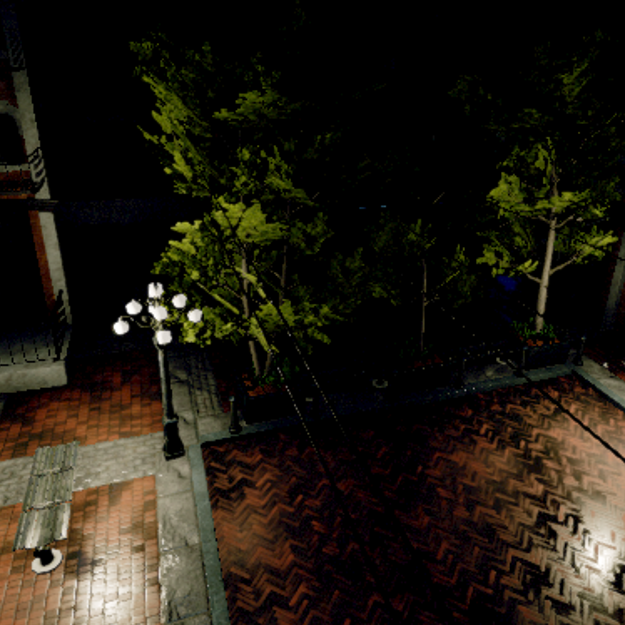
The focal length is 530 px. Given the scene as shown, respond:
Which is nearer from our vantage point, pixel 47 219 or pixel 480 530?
pixel 480 530

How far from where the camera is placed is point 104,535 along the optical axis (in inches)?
371

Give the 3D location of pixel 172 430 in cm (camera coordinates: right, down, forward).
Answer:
(-268, 227, 1082)

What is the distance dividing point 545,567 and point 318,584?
3.73 meters

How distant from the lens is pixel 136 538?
9.35 m

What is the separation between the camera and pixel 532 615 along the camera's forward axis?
8.10 meters

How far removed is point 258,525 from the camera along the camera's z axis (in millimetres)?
9695

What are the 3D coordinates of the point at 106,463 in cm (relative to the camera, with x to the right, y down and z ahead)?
(-397, 291, 1093)

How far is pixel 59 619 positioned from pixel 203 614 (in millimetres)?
2016

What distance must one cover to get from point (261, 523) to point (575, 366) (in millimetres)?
9302

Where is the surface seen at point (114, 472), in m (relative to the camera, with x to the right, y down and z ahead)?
(-3.74, 3.01, 10.72)

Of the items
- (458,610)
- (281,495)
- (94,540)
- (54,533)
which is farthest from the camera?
(281,495)

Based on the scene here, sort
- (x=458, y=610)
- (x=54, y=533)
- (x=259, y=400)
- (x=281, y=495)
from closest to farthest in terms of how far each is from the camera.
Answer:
(x=458, y=610)
(x=54, y=533)
(x=281, y=495)
(x=259, y=400)

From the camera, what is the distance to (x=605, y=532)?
9410mm

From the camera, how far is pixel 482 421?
12.2 m

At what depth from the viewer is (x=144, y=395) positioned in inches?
513

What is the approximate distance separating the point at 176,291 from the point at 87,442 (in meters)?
3.83

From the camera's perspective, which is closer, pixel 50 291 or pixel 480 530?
pixel 480 530

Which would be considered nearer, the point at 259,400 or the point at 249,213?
the point at 249,213

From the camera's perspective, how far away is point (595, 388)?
13.2m

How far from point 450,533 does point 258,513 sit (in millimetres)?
3415

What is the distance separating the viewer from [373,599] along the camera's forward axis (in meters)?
8.41

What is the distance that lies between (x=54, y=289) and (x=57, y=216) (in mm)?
2623
